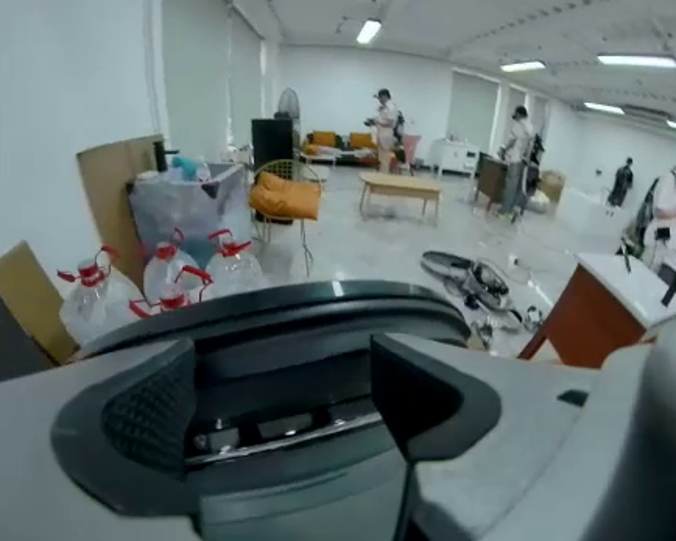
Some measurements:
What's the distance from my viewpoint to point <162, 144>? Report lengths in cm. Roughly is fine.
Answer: About 92 cm
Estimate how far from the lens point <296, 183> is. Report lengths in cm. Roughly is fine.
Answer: About 165 cm
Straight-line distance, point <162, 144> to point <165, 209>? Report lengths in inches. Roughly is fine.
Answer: About 17 in
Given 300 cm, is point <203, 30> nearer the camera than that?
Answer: Yes
